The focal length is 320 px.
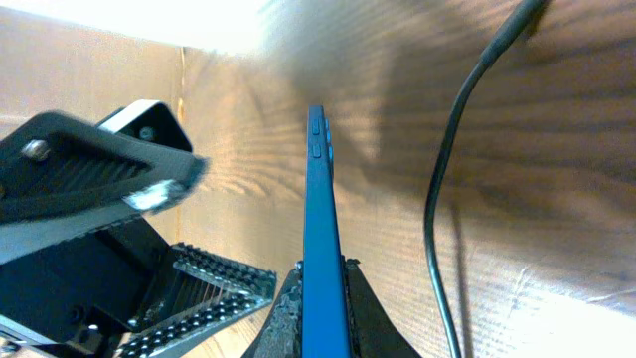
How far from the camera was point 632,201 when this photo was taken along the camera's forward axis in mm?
103

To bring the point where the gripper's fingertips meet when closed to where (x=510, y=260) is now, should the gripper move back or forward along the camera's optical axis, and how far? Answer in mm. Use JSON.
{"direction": "forward", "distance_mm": 39}

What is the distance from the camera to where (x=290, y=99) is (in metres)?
0.306

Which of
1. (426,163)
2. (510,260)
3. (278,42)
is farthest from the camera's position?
(278,42)

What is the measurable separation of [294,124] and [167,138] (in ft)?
0.415

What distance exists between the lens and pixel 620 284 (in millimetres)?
105

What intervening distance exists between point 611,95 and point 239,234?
371 millimetres

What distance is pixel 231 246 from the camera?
1.430 feet

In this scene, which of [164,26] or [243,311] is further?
[164,26]

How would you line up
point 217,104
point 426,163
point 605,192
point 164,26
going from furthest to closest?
point 164,26 > point 217,104 > point 426,163 > point 605,192

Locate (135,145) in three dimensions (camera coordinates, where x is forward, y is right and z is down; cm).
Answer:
(11.1, -6.2, -1.1)

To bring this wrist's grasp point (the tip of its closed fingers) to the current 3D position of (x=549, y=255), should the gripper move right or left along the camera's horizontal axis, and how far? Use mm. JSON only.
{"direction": "right", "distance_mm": 90}

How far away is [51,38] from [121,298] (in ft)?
2.528

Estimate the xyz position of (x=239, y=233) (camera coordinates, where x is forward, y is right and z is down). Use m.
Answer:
(0.407, -0.095, 0.070)

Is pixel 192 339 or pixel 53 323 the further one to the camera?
pixel 192 339

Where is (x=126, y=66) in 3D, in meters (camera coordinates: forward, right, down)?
(0.733, -0.431, -0.255)

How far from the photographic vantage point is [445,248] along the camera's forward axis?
160 mm

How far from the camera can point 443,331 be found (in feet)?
0.523

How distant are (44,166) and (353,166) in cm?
16.4

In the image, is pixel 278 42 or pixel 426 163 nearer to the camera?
pixel 426 163

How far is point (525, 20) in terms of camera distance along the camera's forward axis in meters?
0.131

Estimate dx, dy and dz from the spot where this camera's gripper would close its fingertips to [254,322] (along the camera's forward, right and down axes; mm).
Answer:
(266, -67, 128)

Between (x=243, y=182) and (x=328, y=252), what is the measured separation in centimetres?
34.2

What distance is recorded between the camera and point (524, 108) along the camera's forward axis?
132mm

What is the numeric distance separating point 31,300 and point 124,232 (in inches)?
1.91

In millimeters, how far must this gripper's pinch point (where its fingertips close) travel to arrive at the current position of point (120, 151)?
81

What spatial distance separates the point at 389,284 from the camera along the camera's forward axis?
7.53 inches
